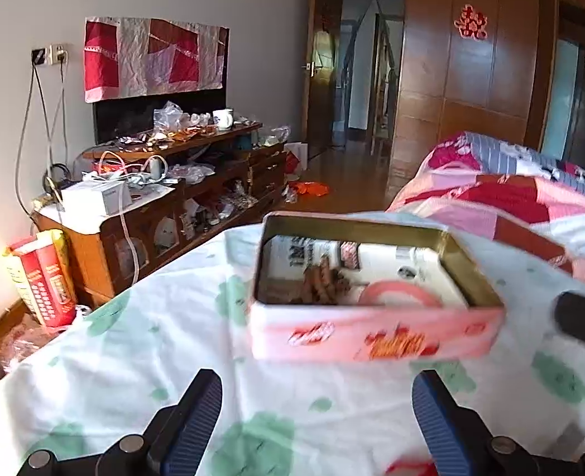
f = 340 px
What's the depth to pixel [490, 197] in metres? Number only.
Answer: 0.79
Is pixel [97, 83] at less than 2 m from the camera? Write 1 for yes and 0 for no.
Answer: 1
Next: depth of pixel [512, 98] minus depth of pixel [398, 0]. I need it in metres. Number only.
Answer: -0.81
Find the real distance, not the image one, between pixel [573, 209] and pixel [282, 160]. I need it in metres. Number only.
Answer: 1.73
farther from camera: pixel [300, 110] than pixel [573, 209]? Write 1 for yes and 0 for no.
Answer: 1
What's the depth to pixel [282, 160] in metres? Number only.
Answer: 2.14
